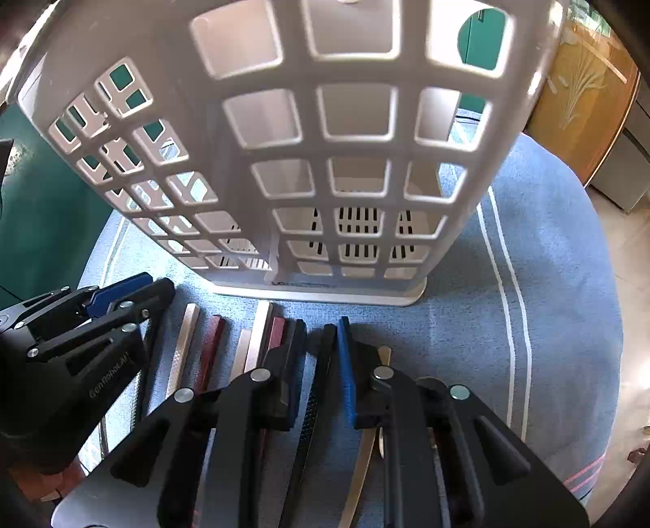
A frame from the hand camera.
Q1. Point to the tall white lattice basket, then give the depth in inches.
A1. 325,142, 1.9 inches

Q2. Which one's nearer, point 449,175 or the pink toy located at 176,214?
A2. pink toy not visible

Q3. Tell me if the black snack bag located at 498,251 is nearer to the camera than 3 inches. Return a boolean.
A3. black snack bag not found

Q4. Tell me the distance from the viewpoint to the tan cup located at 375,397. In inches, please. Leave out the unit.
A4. not visible

